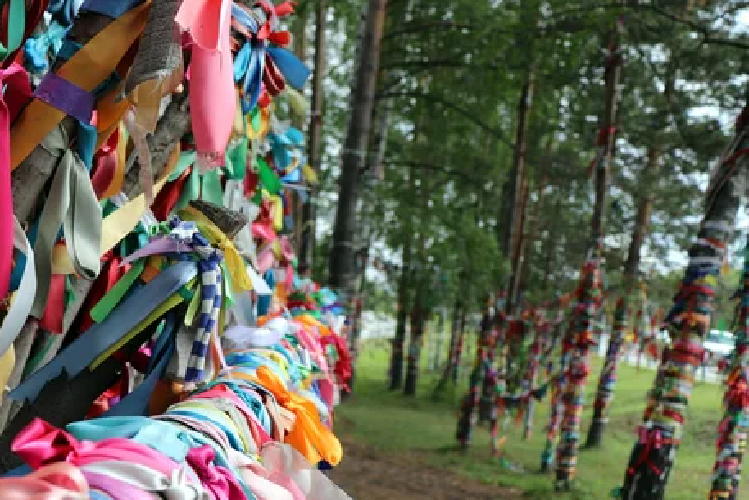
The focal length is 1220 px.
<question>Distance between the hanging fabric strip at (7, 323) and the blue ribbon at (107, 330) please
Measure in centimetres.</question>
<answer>17.0 centimeters</answer>
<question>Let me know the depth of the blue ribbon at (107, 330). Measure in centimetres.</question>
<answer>124.1 centimeters</answer>
